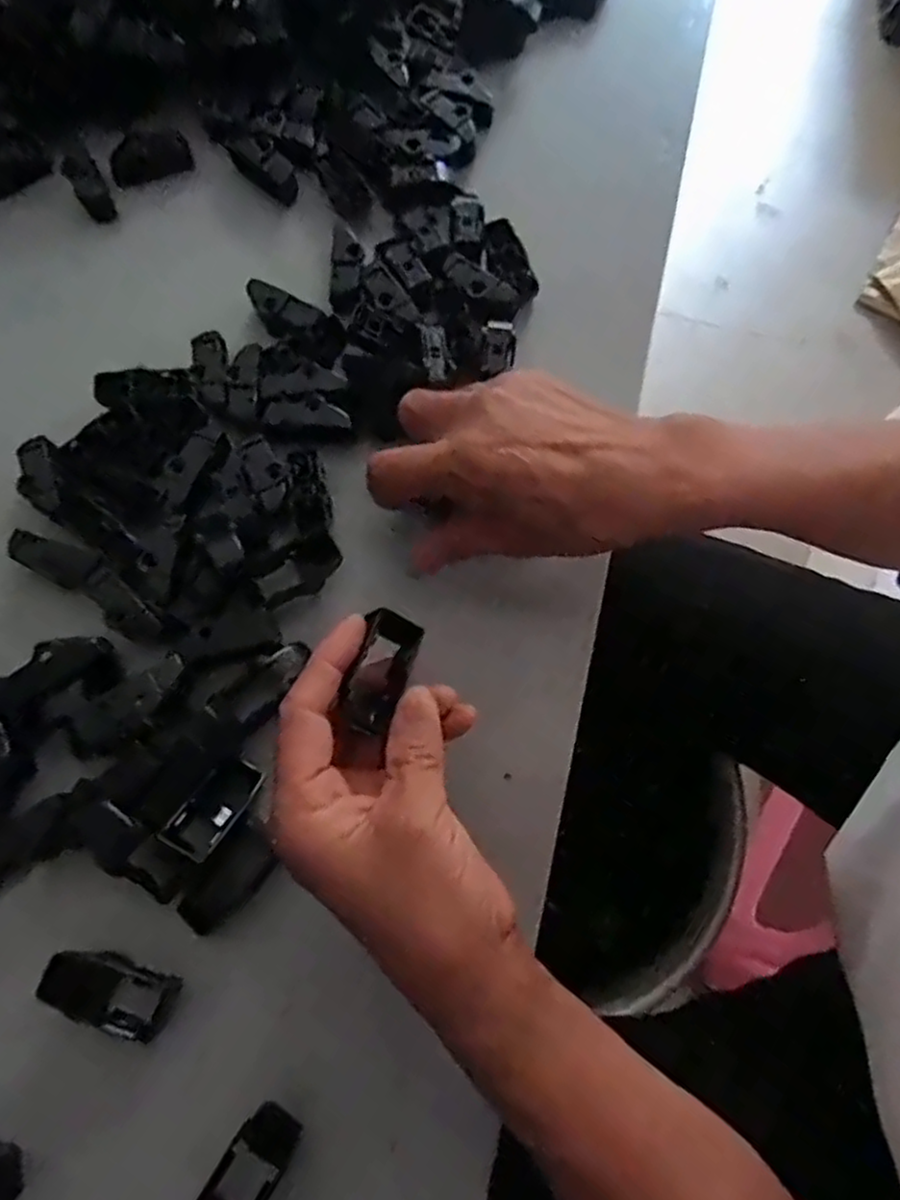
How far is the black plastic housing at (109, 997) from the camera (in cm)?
28.4
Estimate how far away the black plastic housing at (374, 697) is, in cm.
28.1
